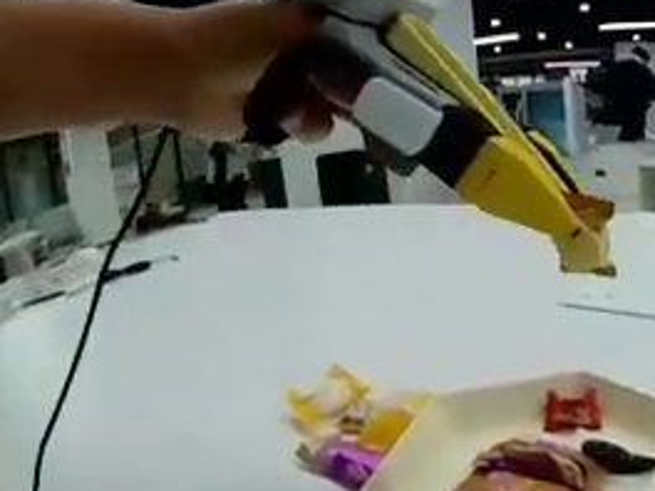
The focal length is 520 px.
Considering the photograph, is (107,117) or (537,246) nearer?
(107,117)

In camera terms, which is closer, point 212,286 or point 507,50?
point 212,286

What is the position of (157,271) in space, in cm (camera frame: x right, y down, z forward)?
(-42.3, 5.0, 125.1)

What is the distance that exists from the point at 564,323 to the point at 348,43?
42.5 cm

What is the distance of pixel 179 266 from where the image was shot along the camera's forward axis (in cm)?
122.6

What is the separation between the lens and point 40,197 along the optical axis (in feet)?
18.052

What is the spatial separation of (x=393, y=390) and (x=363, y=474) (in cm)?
13.8

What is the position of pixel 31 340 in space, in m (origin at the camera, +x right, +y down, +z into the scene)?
(-0.579, 0.148, 0.877)

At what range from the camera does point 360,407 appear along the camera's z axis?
1.353 feet

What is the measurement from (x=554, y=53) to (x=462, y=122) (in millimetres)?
6330

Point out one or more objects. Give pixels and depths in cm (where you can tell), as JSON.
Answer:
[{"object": "small red candy", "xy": [571, 405], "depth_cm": 32.5}, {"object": "black cable", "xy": [73, 370]}]

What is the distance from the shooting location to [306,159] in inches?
128.46

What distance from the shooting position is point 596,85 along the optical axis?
3629 mm

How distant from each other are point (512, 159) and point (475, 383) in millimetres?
291

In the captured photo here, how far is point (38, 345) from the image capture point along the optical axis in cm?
83.0

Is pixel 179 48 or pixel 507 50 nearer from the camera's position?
pixel 179 48

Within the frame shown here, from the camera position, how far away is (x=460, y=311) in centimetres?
60.9

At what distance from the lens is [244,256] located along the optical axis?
3.926ft
